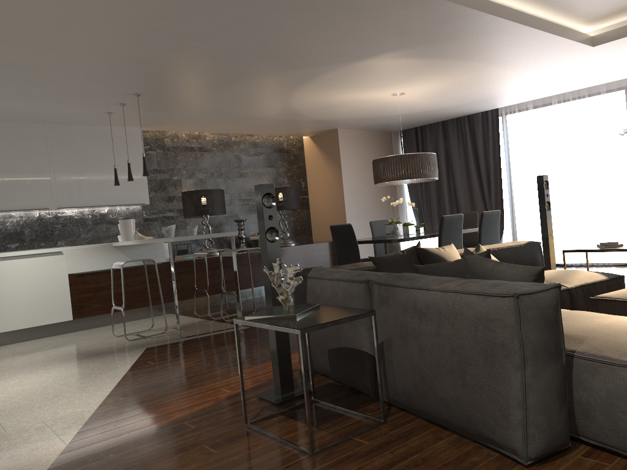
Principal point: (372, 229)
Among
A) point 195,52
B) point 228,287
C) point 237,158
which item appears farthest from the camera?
point 237,158

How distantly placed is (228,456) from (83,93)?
14.2 ft

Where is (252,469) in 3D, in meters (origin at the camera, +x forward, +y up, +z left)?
(2.28, -1.01, 0.51)

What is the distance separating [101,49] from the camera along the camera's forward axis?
4154mm

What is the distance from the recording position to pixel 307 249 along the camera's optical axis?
8509 mm

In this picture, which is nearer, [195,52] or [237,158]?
[195,52]

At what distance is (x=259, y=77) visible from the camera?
210 inches

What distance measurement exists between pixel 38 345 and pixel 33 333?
468mm

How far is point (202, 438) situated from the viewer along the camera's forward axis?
2672mm

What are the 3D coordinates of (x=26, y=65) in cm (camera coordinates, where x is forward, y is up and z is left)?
(436, 133, 280)

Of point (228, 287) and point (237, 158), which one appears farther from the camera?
point (237, 158)

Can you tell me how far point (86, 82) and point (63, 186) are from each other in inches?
82.5

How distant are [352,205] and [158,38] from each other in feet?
16.7

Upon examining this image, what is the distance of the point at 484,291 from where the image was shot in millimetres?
2214

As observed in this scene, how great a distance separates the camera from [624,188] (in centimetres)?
752

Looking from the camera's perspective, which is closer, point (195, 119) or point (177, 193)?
point (195, 119)

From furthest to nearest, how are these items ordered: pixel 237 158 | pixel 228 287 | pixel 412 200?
pixel 412 200, pixel 237 158, pixel 228 287

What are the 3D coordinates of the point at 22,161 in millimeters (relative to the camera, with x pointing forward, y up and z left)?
(6284, 798, 4080)

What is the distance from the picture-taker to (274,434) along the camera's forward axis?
2.64 m

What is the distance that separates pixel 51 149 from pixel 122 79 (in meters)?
2.19

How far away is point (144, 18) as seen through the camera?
364 cm

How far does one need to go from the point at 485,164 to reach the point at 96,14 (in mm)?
6393

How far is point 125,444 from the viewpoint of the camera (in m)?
2.69
